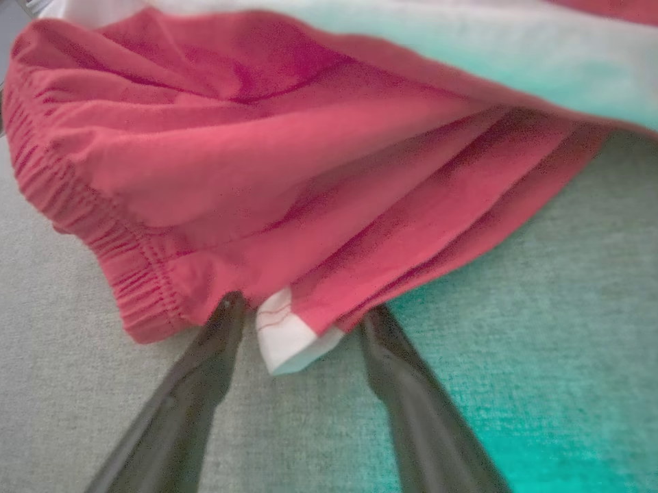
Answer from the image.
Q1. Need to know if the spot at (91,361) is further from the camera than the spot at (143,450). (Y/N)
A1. Y

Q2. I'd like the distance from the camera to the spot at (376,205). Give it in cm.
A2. 9.9

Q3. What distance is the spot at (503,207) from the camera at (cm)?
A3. 10.1

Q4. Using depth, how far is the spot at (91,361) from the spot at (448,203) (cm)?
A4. 14.0

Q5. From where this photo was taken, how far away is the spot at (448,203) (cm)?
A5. 10.1

